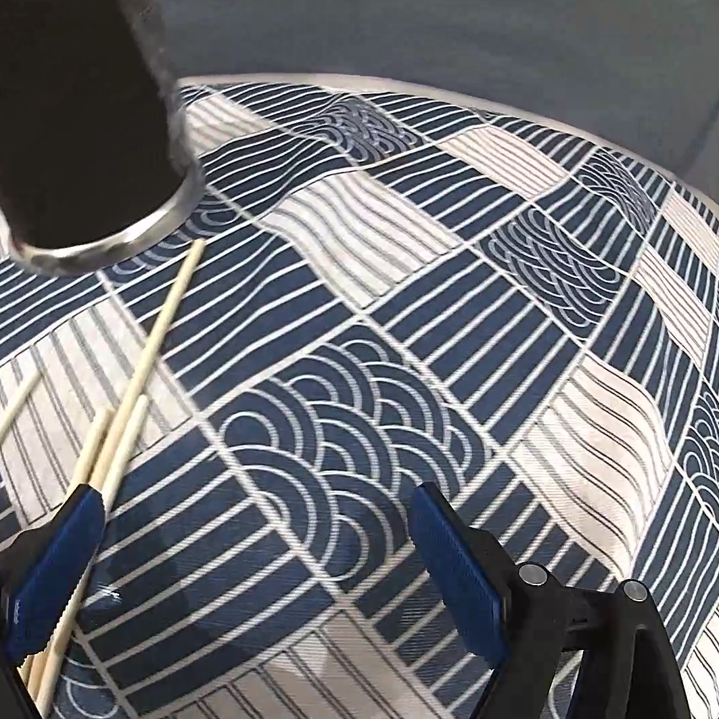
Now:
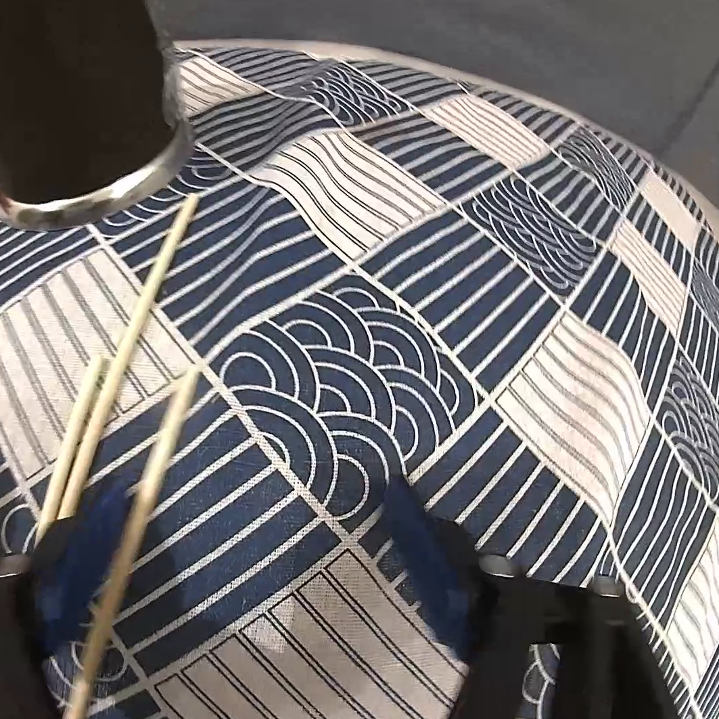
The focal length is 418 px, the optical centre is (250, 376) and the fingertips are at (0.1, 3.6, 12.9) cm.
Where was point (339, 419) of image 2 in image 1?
[340, 479]
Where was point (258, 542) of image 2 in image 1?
[253, 598]
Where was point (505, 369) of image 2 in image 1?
[519, 420]
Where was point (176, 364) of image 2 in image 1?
[175, 416]
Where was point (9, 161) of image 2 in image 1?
[19, 206]
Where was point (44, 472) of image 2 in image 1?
[46, 518]
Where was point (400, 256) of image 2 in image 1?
[412, 303]
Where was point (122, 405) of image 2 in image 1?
[121, 457]
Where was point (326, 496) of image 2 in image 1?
[323, 556]
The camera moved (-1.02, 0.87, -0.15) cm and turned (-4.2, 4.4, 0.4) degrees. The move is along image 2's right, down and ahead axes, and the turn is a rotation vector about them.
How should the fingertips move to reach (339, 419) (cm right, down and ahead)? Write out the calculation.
In image 1: (340, 479)
Lens distortion: small
With the camera's turn undone = (340, 479) rotated by (4.2, -4.4, -0.4) degrees = (306, 445)
Disparity in x = 306 − 339 = -33 px
Pixels from centre = 306 − 250 = 56 px
Depth = (focal length × move right − pixels from centre × move ahead) ÷ disparity = (418 × (-1.02) − 56 × (-0.15)) ÷ (-33) = (-426.36 − (-8.4)) ÷ (-33) = -417.96 ÷ (-33) = 12.7 cm
Right of the camera = (x − centre x) × depth ÷ focal length = (339 − 250) × 12.7 ÷ 418 = 2.7 cm
Down from the camera = (y − centre y) × depth ÷ focal length = (419 − 376) × 12.7 ÷ 418 = 1.3 cm
From the fingertips = (right, down, depth) − fingertips = (2.7, 1.3, 12.7) − (0.1, 3.6, 12.9) = (2.6, -2.3, -0.2) cm
If I closed now, would that point be between the fingertips? no
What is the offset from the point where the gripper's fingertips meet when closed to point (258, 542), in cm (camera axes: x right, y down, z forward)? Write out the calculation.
In image 1: (253, 598)
Lens distortion: large, but it mostly cancels out here
With the camera's turn undone = (253, 598) rotated by (4.2, -4.4, -0.4) degrees = (223, 561)
Disparity in x = 223 − 258 = -35 px
Pixels from centre = 223 − 250 = -27 px
Depth = (focal length × move right − pixels from centre × move ahead) ÷ disparity = (418 × (-1.02) − (-27) × (-0.15)) ÷ (-35) = (-426.36 − 4.05) ÷ (-35) = -430.41 ÷ (-35) = 12.3 cm
Right of the camera ≈ 0.2 cm
Down from the camera ≈ 5.2 cm
From the fingertips = (right, down, depth) − fingertips = (0.2, 5.2, 12.3) − (0.1, 3.6, 12.9) = (0.1, 1.6, -0.6) cm
If I closed now, would that point be between the fingertips? maybe
